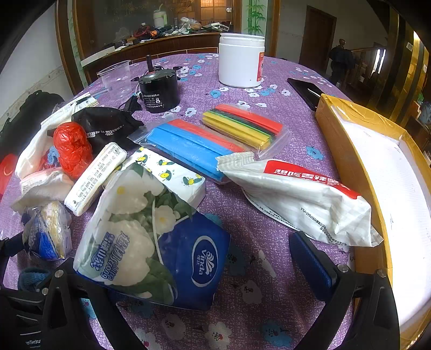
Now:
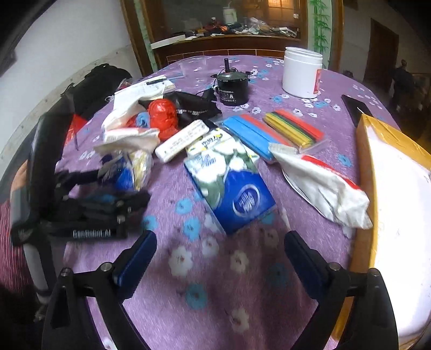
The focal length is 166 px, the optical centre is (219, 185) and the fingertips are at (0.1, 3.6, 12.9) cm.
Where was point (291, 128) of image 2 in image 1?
[241, 125]
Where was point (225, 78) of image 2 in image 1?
[148, 79]
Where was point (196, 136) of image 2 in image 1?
[111, 167]
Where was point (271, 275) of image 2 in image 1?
[265, 334]
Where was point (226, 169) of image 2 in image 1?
[154, 240]
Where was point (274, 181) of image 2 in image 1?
[234, 207]
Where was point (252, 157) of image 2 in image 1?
[193, 185]
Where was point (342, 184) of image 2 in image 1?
[338, 196]
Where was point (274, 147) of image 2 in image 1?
[225, 162]
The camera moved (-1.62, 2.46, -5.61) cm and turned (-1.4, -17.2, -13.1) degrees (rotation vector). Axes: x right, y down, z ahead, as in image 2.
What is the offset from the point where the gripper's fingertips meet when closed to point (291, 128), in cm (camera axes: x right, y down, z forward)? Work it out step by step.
Match in image 1: (241, 125)
Lens distortion: too large to triangulate
Estimated depth ≈ 20.1 cm
Right of the camera ≈ 9.8 cm
Down from the camera ≈ -7.8 cm
From the fingertips = (right, down, depth) − fingertips = (9.8, -7.8, 20.1) − (0.1, 3.6, 12.9) = (9.7, -11.4, 7.2) cm
Between the fingers? no
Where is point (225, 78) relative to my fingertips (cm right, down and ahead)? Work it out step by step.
Match in image 1: (148, 79)
Lens distortion: too large to triangulate
Estimated depth ≈ 24.7 cm
Right of the camera ≈ 1.0 cm
Down from the camera ≈ -18.7 cm
From the fingertips = (right, down, depth) − fingertips = (1.0, -18.7, 24.7) − (0.1, 3.6, 12.9) = (0.9, -22.3, 11.8) cm
Between the fingers? no
